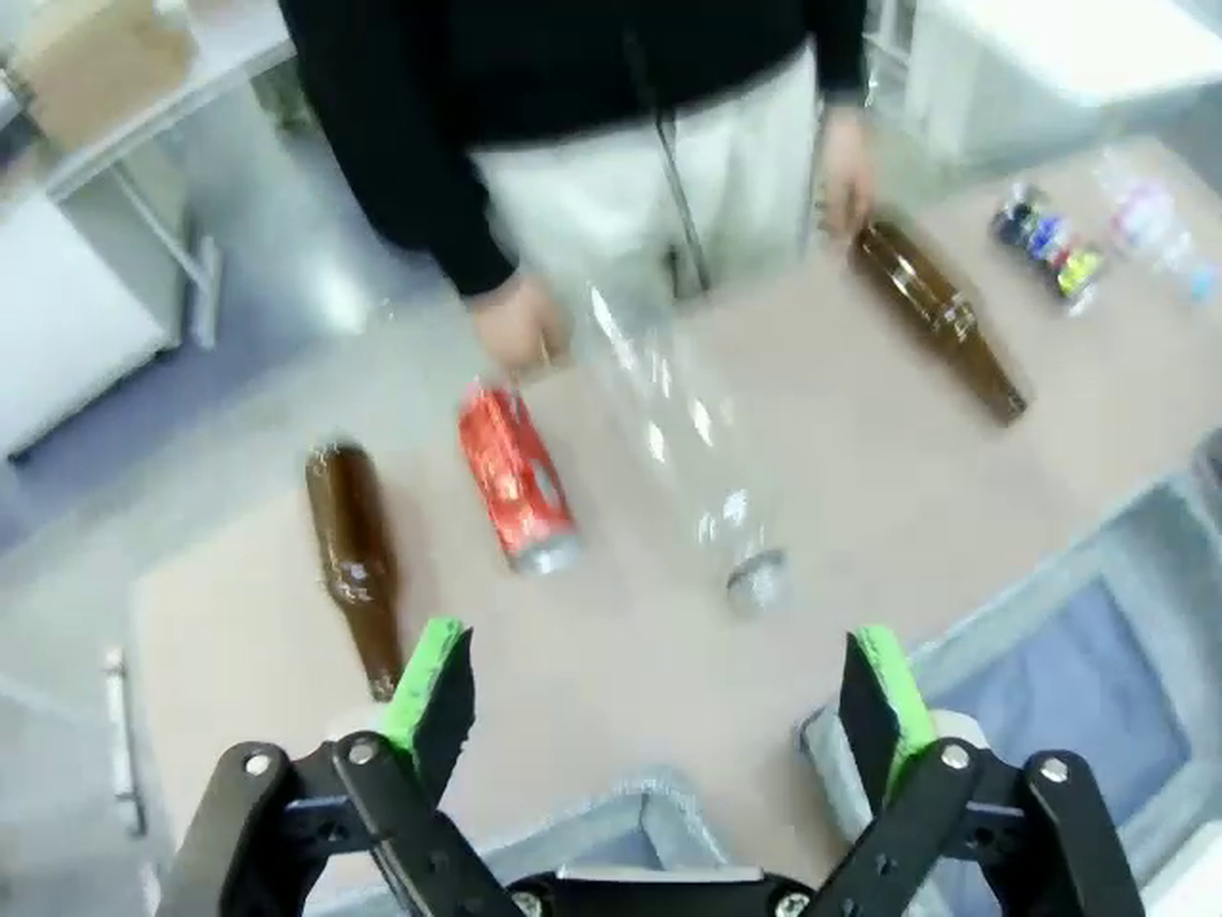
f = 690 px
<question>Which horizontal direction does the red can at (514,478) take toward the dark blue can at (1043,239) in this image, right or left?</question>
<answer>Right.</answer>
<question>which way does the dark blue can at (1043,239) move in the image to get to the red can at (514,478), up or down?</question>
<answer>Down.</answer>
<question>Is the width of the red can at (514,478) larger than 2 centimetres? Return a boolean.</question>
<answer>True</answer>
